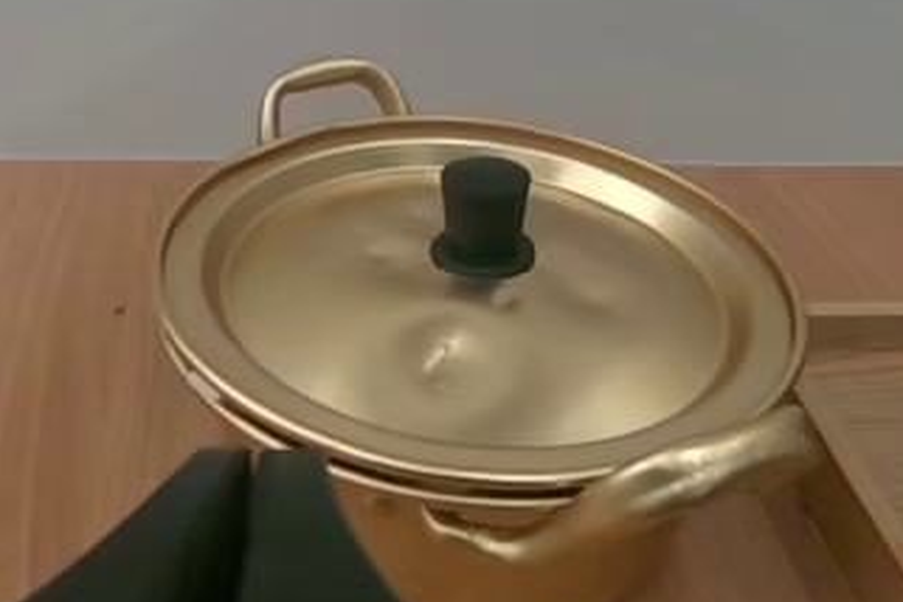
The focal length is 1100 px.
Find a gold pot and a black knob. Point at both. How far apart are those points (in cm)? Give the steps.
Gold pot: at (533, 347), depth: about 26.2 cm
Black knob: at (482, 243), depth: about 28.1 cm
Difference in the image plane: about 2.7 cm
Depth difference = 28.1 - 26.2 = 1.9 cm
Distance = sqrt(difference in the image plane^2 + depth difference^2) = sqrt(2.7^2 + 1.9^2) = 3.3 cm
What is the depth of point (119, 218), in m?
0.448
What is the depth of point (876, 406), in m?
0.353
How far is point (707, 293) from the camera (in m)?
0.295
